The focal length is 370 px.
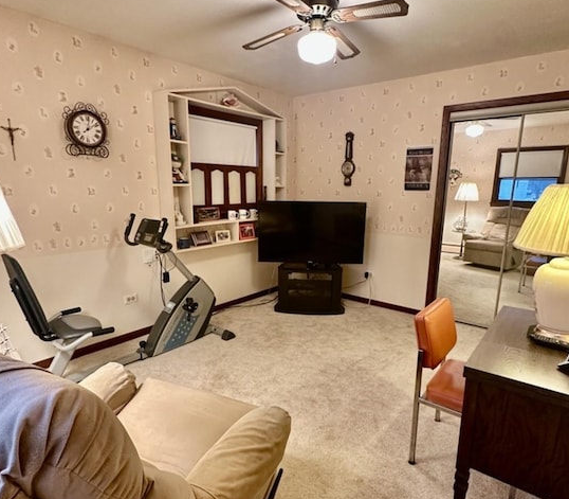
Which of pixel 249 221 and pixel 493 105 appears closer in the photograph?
pixel 493 105

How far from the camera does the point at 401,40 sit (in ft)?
9.29

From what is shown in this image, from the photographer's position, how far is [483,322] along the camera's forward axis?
3.66m

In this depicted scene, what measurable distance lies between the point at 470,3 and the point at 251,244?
3064mm

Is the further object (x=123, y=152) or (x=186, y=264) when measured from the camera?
(x=186, y=264)

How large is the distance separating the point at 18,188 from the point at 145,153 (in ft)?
3.36

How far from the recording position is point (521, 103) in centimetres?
320

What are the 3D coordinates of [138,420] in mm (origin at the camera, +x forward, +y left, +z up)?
(1493, 605, -704)

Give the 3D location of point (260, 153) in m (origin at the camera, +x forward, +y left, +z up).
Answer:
(4.42, 0.28, 1.14)

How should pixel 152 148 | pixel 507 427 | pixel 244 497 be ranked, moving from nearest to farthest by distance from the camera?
1. pixel 244 497
2. pixel 507 427
3. pixel 152 148

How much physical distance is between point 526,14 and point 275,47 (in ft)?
5.69

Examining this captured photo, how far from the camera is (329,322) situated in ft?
12.6

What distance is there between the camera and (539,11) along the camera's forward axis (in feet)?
7.61

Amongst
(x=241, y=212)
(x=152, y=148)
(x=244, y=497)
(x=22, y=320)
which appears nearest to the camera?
(x=244, y=497)

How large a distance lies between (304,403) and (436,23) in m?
2.70

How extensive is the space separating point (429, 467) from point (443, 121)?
10.2ft

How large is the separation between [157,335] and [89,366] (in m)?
0.54

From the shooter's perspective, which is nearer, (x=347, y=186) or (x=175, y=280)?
(x=175, y=280)

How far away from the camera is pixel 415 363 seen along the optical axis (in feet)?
9.60

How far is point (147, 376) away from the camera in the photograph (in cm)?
271

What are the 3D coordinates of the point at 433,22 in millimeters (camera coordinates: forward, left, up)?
(2511, -1001, 1519)

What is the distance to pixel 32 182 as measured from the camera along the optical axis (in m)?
2.64

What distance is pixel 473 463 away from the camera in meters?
1.38
